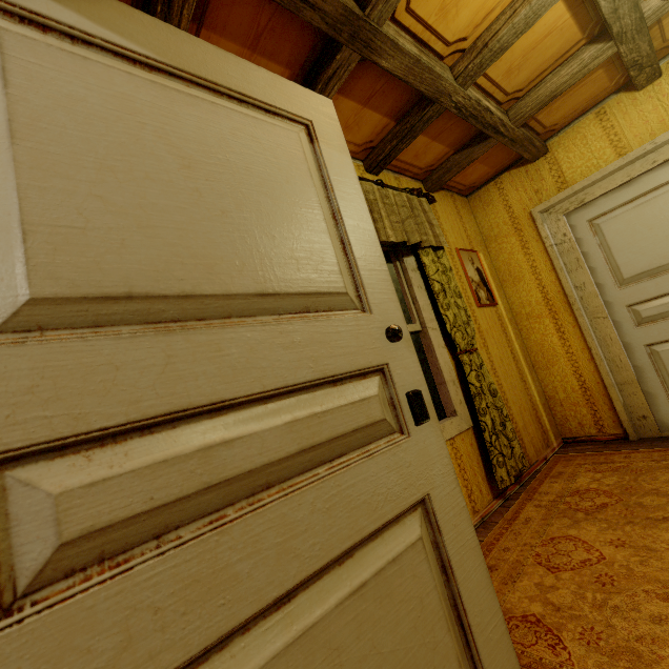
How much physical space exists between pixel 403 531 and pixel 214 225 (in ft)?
2.83

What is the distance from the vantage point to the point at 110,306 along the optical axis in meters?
0.60

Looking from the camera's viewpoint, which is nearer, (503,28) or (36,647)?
(36,647)

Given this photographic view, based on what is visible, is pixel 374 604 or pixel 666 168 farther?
pixel 666 168

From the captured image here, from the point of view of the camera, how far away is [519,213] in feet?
11.7

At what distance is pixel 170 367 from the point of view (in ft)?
2.03

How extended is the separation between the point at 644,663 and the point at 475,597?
0.72 meters

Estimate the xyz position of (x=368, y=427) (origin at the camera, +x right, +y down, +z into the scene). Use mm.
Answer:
(87, 238, 860)

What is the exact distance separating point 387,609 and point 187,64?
1397 millimetres

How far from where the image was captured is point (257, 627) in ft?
1.92

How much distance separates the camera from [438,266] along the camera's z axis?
2.79 meters

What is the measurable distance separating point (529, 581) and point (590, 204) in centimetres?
321

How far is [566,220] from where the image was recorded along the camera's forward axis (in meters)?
3.31

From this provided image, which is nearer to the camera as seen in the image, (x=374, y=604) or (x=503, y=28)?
(x=374, y=604)

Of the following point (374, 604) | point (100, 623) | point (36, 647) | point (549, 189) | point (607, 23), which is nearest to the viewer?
point (36, 647)

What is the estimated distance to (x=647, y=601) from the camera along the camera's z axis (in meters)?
1.29

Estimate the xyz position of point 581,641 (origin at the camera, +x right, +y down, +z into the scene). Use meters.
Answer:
(0.89, 1.10, 1.20)

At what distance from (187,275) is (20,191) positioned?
28cm

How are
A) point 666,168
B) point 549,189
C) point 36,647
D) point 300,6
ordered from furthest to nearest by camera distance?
1. point 549,189
2. point 666,168
3. point 300,6
4. point 36,647

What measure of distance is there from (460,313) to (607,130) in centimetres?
212

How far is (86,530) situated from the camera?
482 mm

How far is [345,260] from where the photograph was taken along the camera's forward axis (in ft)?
3.42

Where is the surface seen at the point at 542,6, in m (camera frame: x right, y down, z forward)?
(1.15, -1.81, 1.87)
